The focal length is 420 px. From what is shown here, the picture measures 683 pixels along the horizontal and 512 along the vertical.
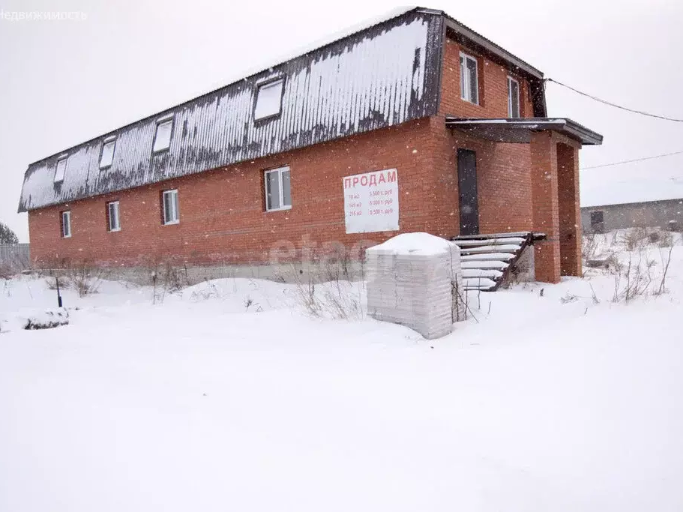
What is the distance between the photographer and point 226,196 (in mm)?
12466

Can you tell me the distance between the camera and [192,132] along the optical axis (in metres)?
12.9

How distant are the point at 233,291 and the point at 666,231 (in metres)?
26.9

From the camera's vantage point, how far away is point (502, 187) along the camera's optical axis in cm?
1101

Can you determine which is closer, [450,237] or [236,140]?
[450,237]

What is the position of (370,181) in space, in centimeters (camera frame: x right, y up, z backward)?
(64, 165, -938)

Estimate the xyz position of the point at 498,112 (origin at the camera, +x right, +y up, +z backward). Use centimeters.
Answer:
(399, 367, -1090)

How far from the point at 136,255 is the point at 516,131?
13.2m

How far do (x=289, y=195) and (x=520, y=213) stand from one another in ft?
20.9

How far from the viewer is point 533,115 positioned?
12.6 meters

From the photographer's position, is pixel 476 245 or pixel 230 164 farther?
pixel 230 164

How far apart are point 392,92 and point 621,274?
20.3 ft

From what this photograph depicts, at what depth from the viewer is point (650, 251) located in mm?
15041

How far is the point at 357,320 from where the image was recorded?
5.05 m

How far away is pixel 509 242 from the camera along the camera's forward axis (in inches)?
317

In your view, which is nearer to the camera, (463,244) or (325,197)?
(463,244)

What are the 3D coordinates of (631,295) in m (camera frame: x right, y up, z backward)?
(3.70, -0.51, -5.49)

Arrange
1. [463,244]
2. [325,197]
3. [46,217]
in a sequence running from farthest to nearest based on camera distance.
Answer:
[46,217]
[325,197]
[463,244]

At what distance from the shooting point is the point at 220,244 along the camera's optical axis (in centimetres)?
1277

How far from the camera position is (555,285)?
8.50 meters

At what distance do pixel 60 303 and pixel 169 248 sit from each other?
5.03 metres

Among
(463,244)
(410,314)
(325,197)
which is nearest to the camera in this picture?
(410,314)

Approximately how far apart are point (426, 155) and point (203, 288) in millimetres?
6012
